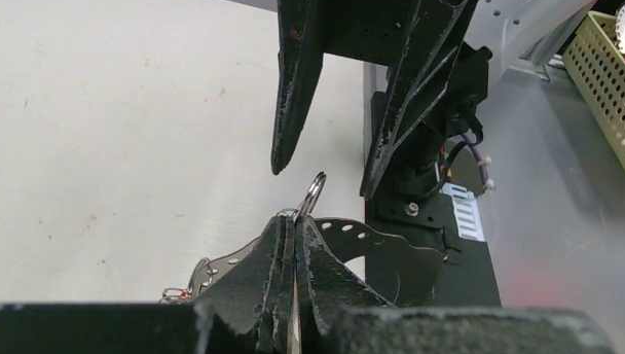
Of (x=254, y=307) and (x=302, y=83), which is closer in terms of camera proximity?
(x=254, y=307)

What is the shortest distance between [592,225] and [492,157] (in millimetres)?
130

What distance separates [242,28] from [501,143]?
364mm

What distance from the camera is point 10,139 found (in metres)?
0.392

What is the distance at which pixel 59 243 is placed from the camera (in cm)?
34.6

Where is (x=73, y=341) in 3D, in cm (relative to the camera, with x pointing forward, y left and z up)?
(3.2, 1.7, -1.2)

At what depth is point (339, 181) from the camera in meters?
0.458

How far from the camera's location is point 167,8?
0.568m

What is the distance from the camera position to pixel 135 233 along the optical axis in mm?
368

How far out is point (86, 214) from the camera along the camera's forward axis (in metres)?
0.367

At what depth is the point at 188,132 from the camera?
45.1 centimetres

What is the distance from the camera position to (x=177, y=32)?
542 millimetres

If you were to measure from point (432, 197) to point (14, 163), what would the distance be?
0.391m

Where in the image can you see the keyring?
[311, 190]

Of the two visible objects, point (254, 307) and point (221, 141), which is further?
point (221, 141)

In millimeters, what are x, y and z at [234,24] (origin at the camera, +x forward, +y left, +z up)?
(584, 103, 201)

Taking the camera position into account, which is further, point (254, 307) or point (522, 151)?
point (522, 151)

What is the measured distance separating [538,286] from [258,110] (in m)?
0.335
